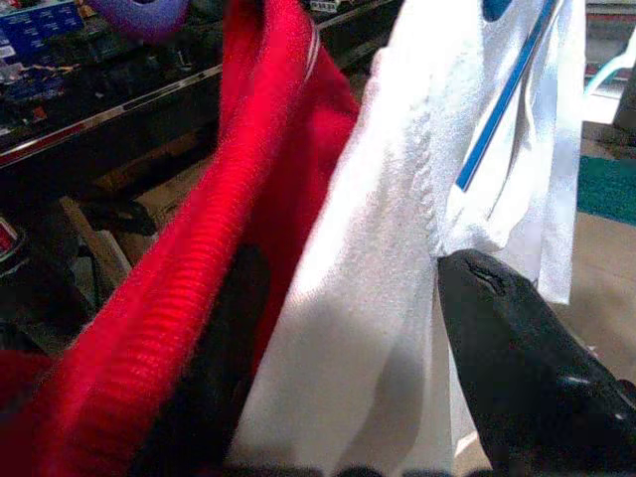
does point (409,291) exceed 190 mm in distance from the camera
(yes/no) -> No
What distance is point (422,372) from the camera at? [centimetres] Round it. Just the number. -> 10
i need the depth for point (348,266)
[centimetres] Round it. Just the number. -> 8
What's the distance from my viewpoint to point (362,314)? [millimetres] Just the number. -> 87
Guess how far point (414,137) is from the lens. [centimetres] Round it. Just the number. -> 8
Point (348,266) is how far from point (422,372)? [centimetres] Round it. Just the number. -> 4
